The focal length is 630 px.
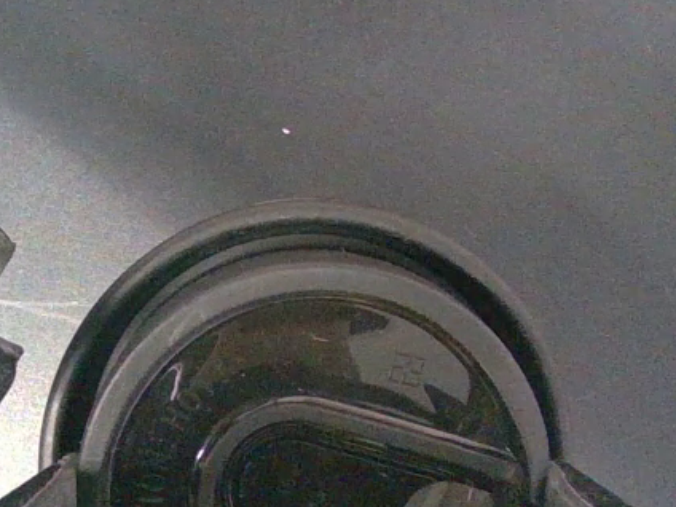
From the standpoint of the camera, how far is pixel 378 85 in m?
0.21

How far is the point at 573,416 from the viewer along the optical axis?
20.8cm

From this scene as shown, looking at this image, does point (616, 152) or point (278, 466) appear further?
point (616, 152)

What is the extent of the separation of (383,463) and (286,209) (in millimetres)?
42

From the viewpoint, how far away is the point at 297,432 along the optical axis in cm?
9.1

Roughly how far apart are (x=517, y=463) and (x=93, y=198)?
0.15 metres

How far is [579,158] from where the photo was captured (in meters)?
0.22

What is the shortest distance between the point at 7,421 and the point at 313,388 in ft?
0.46

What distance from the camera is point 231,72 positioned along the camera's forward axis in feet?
0.67

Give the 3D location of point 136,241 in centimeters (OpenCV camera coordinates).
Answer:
(-6.4, -0.4, 19.4)

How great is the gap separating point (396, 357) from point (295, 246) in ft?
0.08

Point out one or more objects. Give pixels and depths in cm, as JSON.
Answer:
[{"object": "round black lid", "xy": [313, 485], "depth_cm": 9.2}]

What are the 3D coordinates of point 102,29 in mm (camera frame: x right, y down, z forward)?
(-76, -72, 199)

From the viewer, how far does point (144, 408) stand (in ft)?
0.29

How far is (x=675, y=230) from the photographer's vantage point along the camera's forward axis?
0.715 ft

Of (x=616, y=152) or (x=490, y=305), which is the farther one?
(x=616, y=152)

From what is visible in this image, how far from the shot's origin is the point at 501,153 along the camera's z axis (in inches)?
8.36
